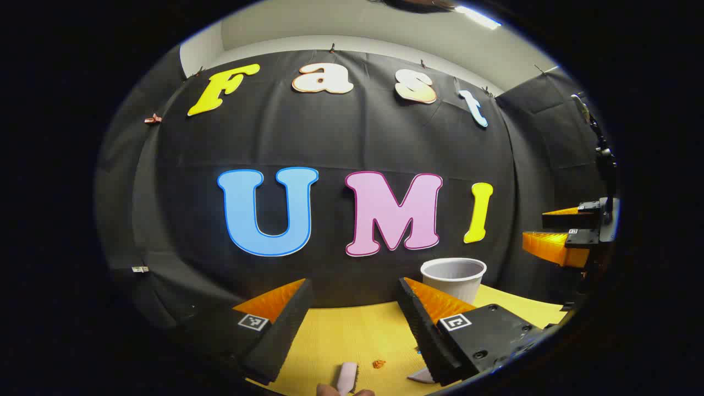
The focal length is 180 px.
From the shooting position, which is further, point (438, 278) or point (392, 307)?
point (392, 307)

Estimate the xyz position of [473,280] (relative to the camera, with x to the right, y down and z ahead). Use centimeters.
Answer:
(36.3, 26.7, 37.5)

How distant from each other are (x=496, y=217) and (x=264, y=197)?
1.01 m

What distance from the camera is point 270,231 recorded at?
52.8cm

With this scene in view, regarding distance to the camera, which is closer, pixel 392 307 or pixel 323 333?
pixel 323 333

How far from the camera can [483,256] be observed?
2.135 feet

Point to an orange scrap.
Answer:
(378, 363)

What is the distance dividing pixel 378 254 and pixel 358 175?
315 millimetres

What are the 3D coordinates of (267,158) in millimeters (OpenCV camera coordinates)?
(-273, -161, 519)

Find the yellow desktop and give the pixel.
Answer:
(341,335)

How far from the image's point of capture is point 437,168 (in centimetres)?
59.8

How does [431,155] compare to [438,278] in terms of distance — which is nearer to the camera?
[438,278]

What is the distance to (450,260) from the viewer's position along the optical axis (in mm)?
571

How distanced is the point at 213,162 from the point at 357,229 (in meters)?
0.59

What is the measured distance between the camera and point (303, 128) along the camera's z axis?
1.762 feet

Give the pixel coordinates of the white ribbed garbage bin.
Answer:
(454, 278)

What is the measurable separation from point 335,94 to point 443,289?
0.84 m

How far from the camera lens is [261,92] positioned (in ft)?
1.64

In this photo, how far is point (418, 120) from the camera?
1.927 ft

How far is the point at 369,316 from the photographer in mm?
572
